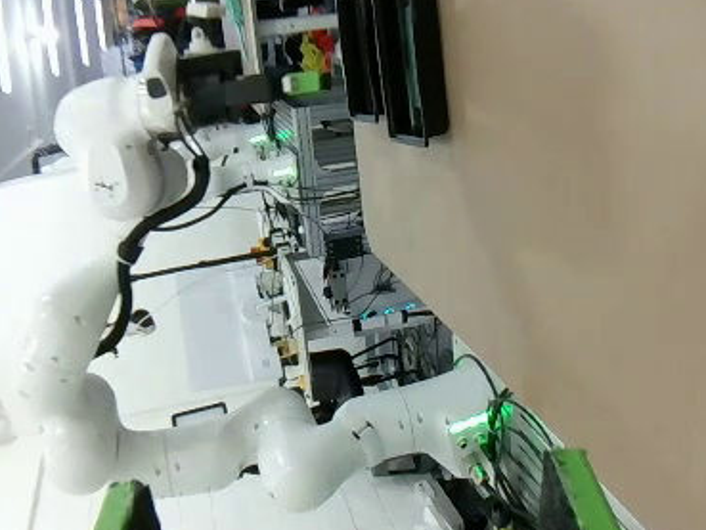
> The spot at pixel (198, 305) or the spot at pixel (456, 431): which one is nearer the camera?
The spot at pixel (456, 431) is nearer.
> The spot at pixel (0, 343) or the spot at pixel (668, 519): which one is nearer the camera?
The spot at pixel (668, 519) is nearer.
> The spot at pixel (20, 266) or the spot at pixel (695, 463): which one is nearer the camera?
The spot at pixel (695, 463) is nearer.
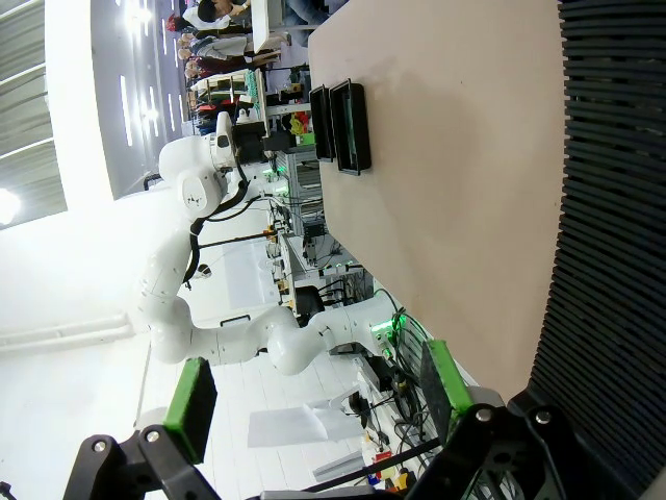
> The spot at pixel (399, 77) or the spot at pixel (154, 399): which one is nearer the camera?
The spot at pixel (399, 77) is nearer.
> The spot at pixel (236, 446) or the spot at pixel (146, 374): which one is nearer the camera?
The spot at pixel (236, 446) is nearer.
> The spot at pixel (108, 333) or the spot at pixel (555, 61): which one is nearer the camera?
The spot at pixel (555, 61) is nearer.
